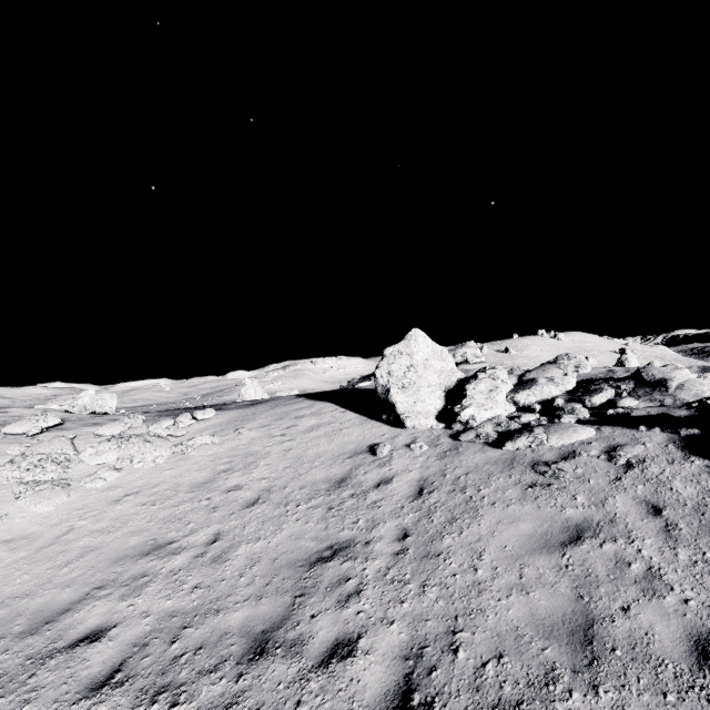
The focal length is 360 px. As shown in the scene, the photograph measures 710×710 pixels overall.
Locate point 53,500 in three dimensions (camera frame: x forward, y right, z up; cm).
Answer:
(1001, -849, -411)

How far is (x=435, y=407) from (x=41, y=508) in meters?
11.7

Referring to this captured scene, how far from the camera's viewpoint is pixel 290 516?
8062 millimetres

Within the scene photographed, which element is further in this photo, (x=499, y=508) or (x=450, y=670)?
(x=499, y=508)

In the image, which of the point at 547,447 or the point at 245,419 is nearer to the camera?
the point at 547,447

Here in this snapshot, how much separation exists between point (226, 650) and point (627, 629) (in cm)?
516

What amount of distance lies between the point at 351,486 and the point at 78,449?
35.9 feet

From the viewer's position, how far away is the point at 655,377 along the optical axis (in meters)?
9.34

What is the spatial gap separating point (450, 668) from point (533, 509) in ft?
10.6

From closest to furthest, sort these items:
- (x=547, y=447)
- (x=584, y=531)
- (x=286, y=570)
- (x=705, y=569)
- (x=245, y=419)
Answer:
(x=705, y=569) → (x=584, y=531) → (x=286, y=570) → (x=547, y=447) → (x=245, y=419)

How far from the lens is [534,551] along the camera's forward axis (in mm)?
5578

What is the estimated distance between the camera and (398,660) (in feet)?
14.5

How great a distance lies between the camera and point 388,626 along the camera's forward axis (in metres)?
4.93

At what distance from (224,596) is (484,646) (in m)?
4.24

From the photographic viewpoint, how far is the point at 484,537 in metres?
6.13

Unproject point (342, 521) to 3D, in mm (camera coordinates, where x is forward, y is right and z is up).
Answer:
(7504, -270, -3529)

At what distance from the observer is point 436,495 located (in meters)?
7.73

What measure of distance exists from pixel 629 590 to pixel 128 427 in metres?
16.4

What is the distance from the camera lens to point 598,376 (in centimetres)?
1230

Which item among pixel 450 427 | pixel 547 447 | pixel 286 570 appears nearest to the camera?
pixel 286 570

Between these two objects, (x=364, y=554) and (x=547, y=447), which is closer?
(x=364, y=554)

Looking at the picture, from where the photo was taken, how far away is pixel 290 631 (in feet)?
16.9

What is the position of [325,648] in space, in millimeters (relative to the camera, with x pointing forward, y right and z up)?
(4770, -395, -3942)
